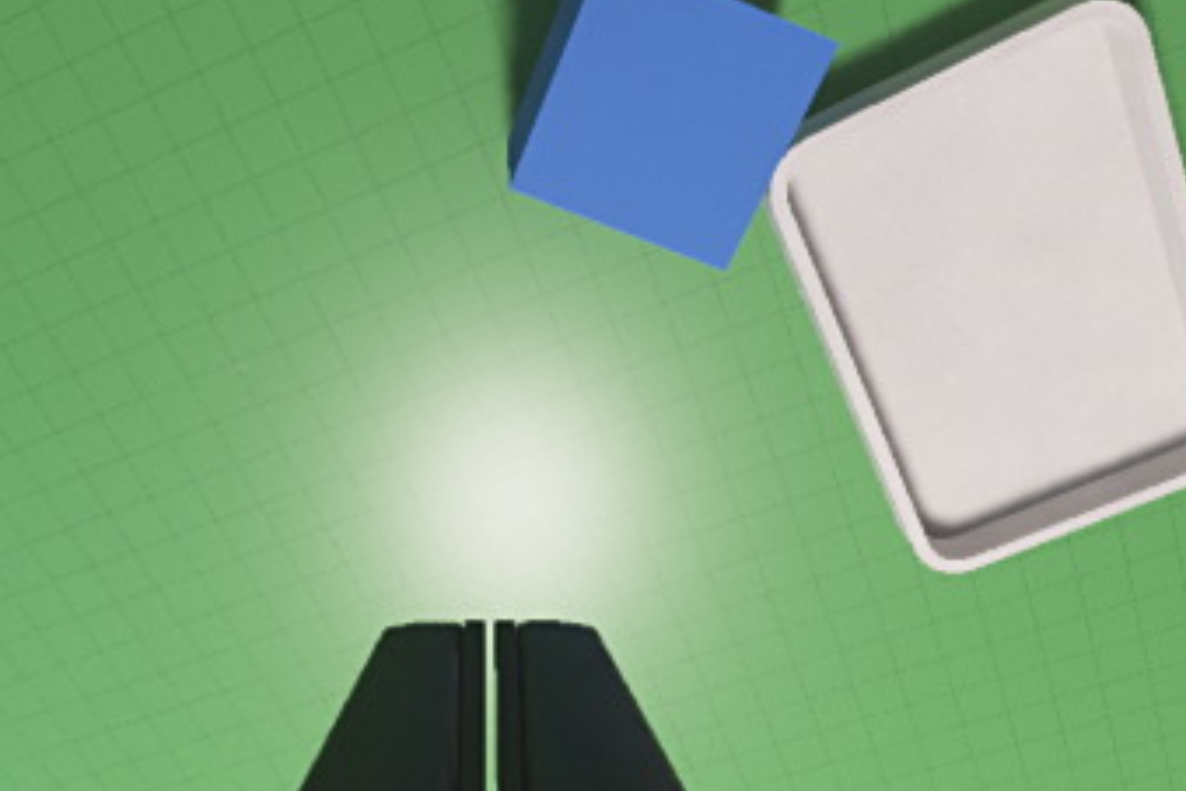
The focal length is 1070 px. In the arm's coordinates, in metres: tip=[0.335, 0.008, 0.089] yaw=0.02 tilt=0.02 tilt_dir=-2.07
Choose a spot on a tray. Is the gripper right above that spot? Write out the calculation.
Tray: at (1012, 285)
Going straight down, the gripper lands at: (491, 269)
Error right in the picture ≈ 0.107 m
Error up in the picture ≈ -0.004 m
Picture right, in the arm's axes = (cos(yaw), sin(yaw)) = (cos(0.02), sin(0.02)) = (1.000, 0.020)
Picture up, in the arm's axes = (-sin(yaw), cos(yaw)) = (-0.020, 1.000)
Move = error right * picture right + error up * picture up = 0.107 * (1.000, 0.020) + (-0.004) * (-0.020, 1.000) = (0.107, -0.002) m
New position = tip + move = (0.335, 0.008) + (0.107, -0.002) = (0.442, 0.006) m
Length of the move = sqrt(0.107^2 + (-0.002)^2) = 0.107 m
Lined up (within 0.02 m)? 0.107 >= 0.02, so no
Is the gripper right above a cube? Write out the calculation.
Cube: at (662, 106)
Going straight down, the gripper lands at: (491, 269)
Error right in the picture ≈ 0.028 m
Error up in the picture ≈ 0.039 m
Picture right, in the arm's axes = (cos(yaw), sin(yaw)) = (cos(0.02), sin(0.02)) = (1.000, 0.020)
Picture up, in the arm's axes = (-sin(yaw), cos(yaw)) = (-0.020, 1.000)
Move = error right * picture right + error up * picture up = 0.028 * (1.000, 0.020) + 0.039 * (-0.020, 1.000) = (0.027, 0.040) m
New position = tip + move = (0.335, 0.008) + (0.027, 0.040) = (0.362, 0.048) m
Length of the move = sqrt(0.027^2 + 0.040^2) = 0.048 m
Lined up (within 0.02 m)? 0.048 >= 0.02, so no
